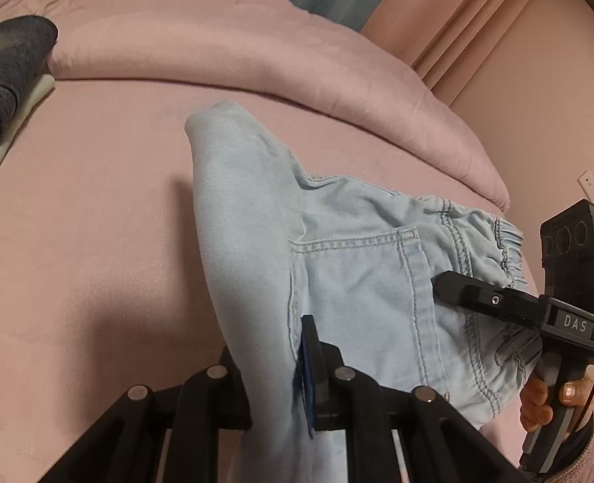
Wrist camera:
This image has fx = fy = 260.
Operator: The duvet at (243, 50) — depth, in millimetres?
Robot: 287 mm.
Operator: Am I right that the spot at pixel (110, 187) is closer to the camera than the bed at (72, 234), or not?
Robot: No.
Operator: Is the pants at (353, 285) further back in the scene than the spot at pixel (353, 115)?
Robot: No.
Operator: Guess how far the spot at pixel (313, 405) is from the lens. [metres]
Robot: 0.064 m.
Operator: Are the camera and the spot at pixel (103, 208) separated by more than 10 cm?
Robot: Yes.
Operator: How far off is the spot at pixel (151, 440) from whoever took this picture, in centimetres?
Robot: 4.8 cm.
